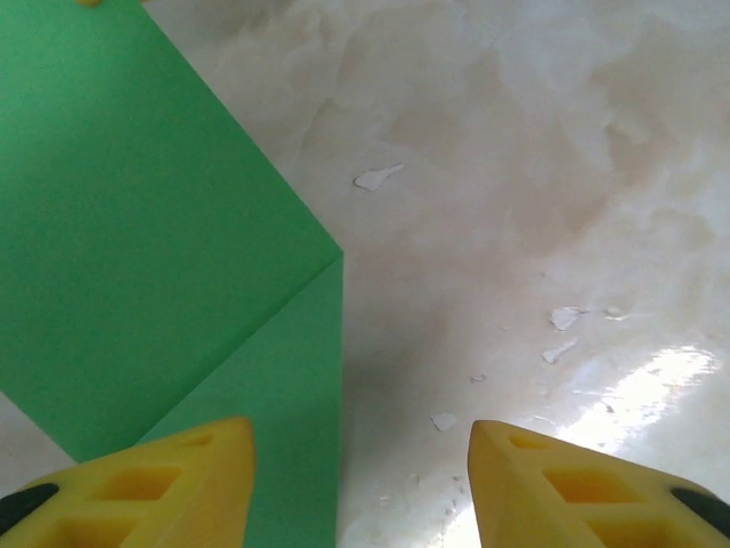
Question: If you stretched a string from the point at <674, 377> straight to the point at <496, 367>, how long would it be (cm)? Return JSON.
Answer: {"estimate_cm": 5.1}

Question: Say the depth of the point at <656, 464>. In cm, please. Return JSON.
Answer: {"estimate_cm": 12.9}

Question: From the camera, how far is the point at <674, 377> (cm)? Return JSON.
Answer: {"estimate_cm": 13.0}

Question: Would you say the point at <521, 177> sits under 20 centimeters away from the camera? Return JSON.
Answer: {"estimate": true}

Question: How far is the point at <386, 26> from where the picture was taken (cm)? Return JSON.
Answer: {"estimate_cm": 14.7}

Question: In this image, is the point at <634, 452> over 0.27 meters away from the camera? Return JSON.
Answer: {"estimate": false}

